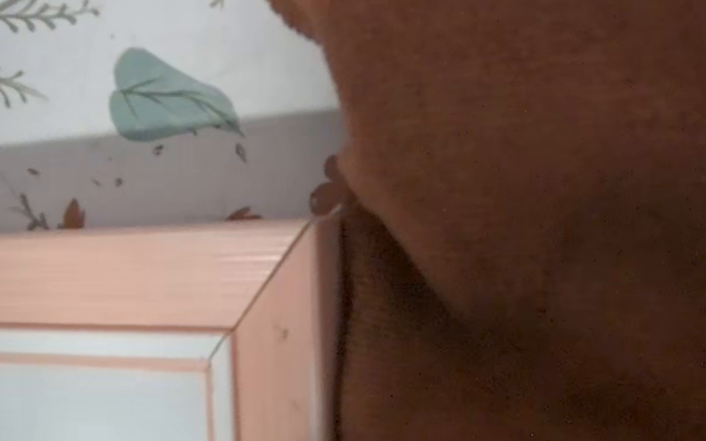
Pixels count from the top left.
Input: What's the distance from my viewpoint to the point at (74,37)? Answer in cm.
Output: 13.2 cm from the camera.
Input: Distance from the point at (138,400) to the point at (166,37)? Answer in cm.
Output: That's roughly 7.3 cm.
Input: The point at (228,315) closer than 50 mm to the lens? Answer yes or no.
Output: no
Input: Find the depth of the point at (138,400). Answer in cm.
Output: That's 12.7 cm.
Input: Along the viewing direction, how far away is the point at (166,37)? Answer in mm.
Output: It's 126 mm away.
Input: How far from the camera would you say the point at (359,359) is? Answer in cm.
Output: That's 10.0 cm.
